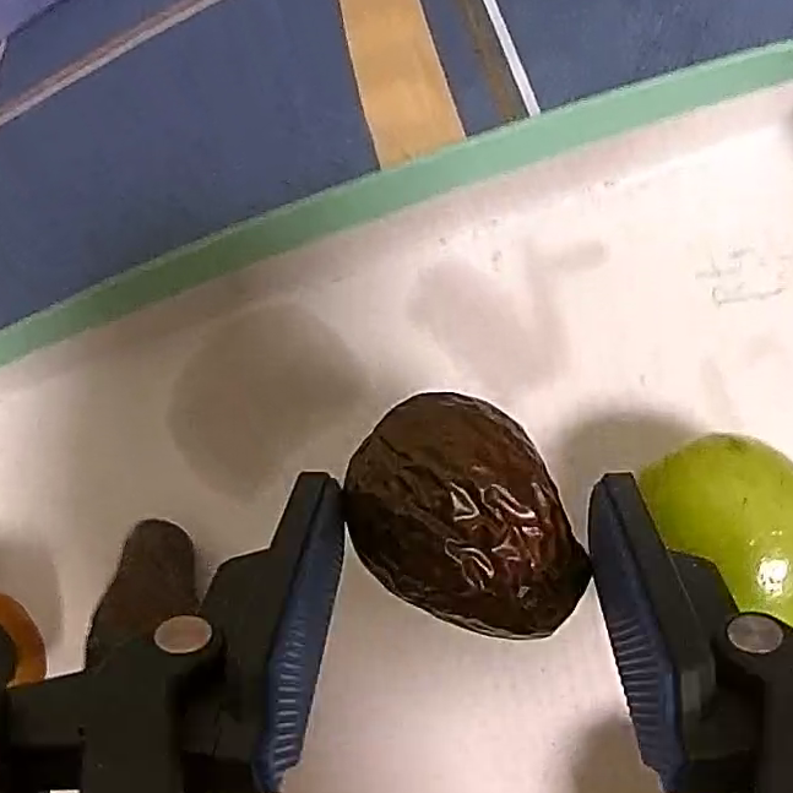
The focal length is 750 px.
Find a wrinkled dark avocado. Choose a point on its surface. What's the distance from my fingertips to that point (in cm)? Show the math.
Where the fingertips would meet: pixel (464, 507), depth ≈ 12.9 cm
Wrinkled dark avocado: pixel (462, 532), depth ≈ 10.7 cm
Ahead = object depth - fingertip depth = 10.7 - 12.9 = -2.2 cm
Right of the fingertips ≈ 0.0 cm
Down from the fingertips ≈ -0.2 cm
Total distance = √(ahead² + right² + down²) = √((-2.2)² + 0.0² + (-0.2)²) = 2.2 cm
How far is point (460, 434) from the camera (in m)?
0.116
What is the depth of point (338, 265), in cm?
19.7
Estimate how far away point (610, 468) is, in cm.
16.2
